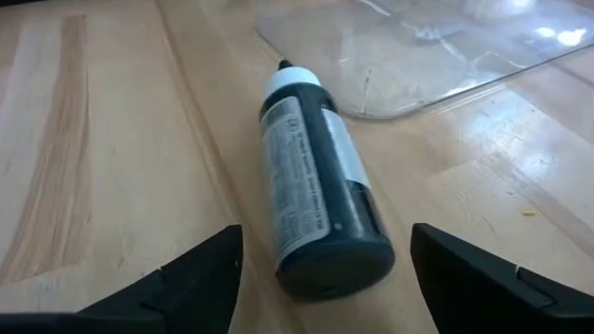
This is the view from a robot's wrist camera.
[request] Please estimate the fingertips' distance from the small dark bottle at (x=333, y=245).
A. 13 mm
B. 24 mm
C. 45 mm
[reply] B
